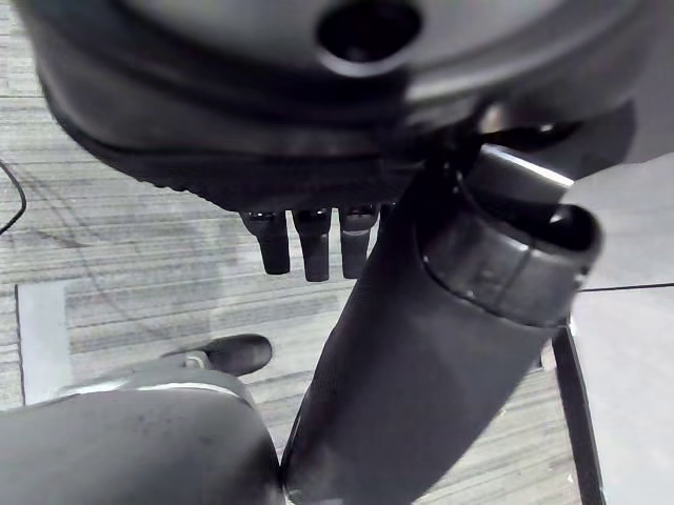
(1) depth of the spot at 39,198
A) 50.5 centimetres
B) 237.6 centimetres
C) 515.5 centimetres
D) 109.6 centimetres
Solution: A)
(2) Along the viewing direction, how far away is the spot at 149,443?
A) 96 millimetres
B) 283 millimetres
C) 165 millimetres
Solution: C)
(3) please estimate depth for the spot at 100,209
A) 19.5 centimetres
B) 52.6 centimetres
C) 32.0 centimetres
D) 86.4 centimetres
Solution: B)
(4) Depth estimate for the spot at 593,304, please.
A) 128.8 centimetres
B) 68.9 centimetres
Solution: B)
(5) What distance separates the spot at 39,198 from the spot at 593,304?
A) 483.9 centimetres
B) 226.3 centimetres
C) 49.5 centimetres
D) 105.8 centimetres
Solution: D)
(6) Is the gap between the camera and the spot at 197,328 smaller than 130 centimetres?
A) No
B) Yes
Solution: B)
